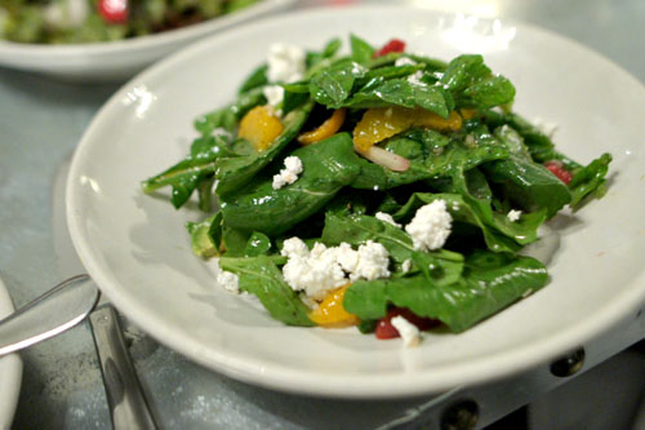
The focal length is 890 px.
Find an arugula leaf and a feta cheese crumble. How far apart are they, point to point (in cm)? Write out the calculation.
Arugula leaf: pixel (454, 297), depth ≈ 31.5 cm
Feta cheese crumble: pixel (332, 265), depth ≈ 33.9 cm
Offset across the image ≈ 4.4 cm
Depth offset = 33.9 − 31.5 = 2.4 cm
Total distance = √(offset across the image² + depth offset²) = √(4.4² + 2.4²) = 5.0 cm
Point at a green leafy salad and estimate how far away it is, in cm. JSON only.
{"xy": [374, 190], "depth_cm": 37.1}
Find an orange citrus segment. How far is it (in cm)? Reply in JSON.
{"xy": [397, 124], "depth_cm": 36.8}
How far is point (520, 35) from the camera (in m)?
0.446
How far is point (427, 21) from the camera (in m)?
0.477
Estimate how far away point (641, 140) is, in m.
0.370
